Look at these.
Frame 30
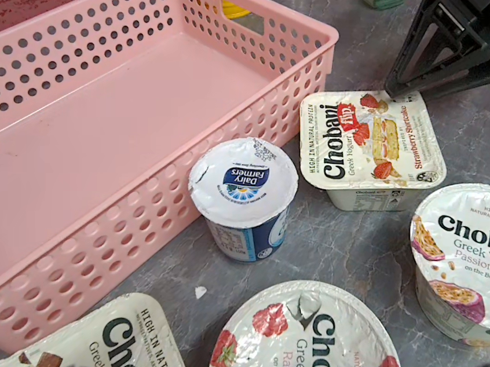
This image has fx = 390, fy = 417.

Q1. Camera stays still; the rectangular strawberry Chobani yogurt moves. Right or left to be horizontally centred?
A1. left

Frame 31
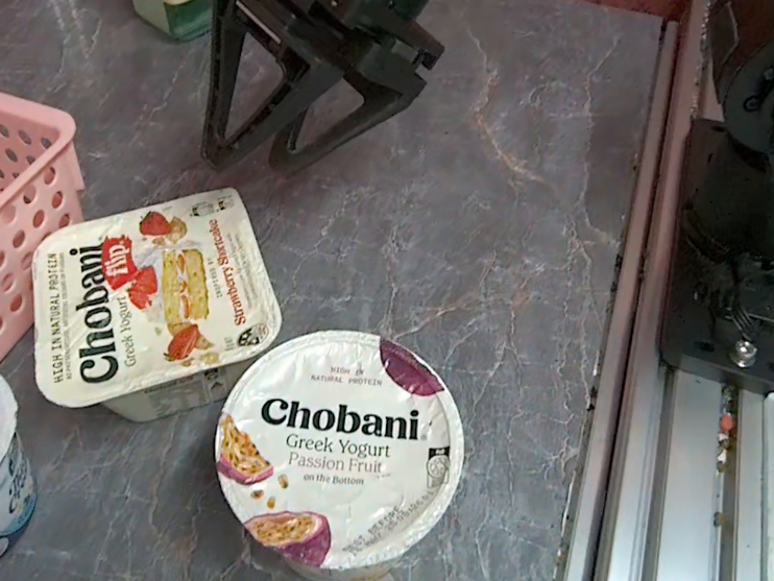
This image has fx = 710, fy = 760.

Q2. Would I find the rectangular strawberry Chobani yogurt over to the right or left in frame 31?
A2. left

